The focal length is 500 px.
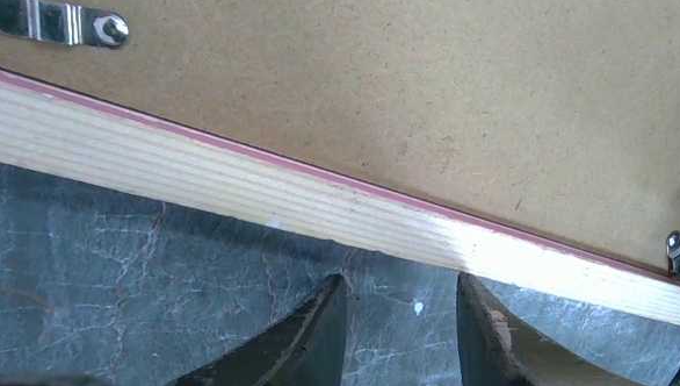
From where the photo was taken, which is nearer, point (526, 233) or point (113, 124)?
point (113, 124)

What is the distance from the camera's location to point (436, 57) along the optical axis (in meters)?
0.130

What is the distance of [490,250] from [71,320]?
0.377 ft

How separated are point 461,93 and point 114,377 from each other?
0.125m

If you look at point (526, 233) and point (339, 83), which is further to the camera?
point (526, 233)

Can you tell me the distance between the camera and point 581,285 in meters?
0.157

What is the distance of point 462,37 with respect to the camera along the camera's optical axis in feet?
0.426

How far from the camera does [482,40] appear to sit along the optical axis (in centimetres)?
13.1

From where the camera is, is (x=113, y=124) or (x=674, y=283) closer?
(x=113, y=124)

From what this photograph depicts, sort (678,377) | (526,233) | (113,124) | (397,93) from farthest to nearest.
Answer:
(678,377) → (526,233) → (397,93) → (113,124)

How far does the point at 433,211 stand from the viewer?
5.34 inches

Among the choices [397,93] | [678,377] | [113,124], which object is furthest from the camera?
[678,377]

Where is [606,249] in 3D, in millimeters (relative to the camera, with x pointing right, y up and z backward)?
(95, -20, -167)

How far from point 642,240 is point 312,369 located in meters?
0.142

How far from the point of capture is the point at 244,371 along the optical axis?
80 millimetres

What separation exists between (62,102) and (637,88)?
0.505 ft

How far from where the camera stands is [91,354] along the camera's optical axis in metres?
0.143

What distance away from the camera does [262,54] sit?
0.119 meters

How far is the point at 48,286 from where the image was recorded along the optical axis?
135 mm

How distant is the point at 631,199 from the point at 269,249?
0.123 m

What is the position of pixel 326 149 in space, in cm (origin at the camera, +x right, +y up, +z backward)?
(-0.3, 1.1, -13.0)

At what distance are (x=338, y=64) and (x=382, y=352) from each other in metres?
0.098

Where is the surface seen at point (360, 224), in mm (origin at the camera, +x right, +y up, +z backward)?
(6, -8, -129)
